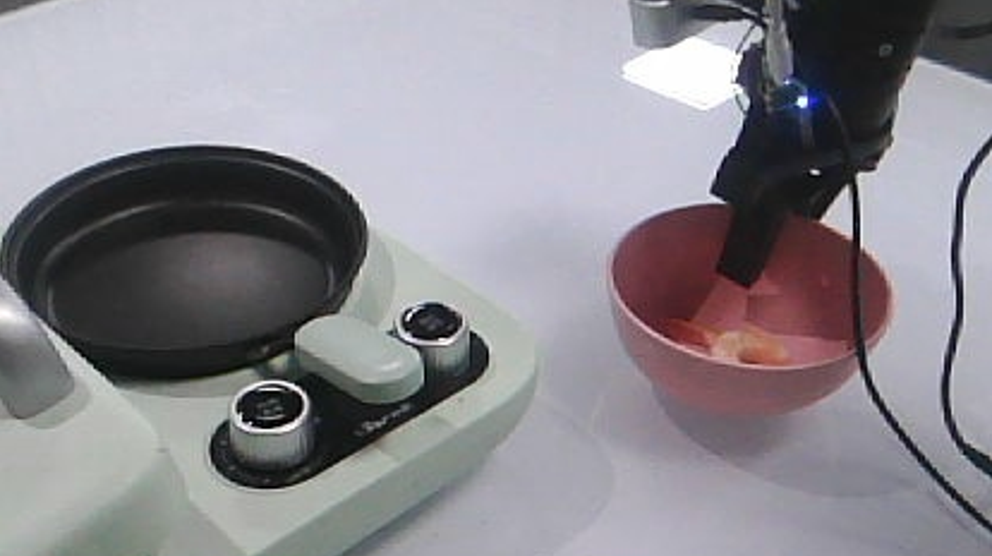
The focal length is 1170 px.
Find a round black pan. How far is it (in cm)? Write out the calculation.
Position in the image: (178, 262)
Edges: (1, 262), (360, 262)
Size in pixels = 360 - 1 = 359 px
True size: about 16.2 cm
Distance from the camera = focal length * true size / size in pixels = 1170 * 16.2 / 359 = 52.8 cm
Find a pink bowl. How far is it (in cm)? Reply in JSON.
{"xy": [796, 303], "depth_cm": 60.7}
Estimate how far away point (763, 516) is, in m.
0.531
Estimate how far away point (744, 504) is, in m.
0.535
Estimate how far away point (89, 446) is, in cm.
38.5
